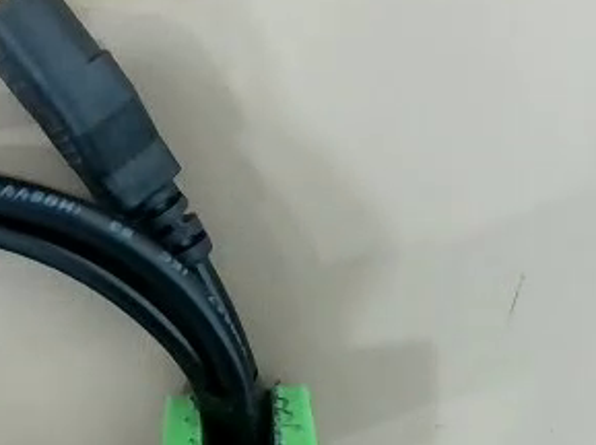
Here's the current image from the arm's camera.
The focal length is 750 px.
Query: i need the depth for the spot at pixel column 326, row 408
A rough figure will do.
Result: about 17 cm
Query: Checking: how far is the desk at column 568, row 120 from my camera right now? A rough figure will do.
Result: about 16 cm
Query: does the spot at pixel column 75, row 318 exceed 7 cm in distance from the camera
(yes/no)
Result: yes
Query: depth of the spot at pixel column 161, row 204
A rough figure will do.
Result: about 14 cm
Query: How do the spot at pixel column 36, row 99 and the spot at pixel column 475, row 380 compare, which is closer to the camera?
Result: the spot at pixel column 36, row 99
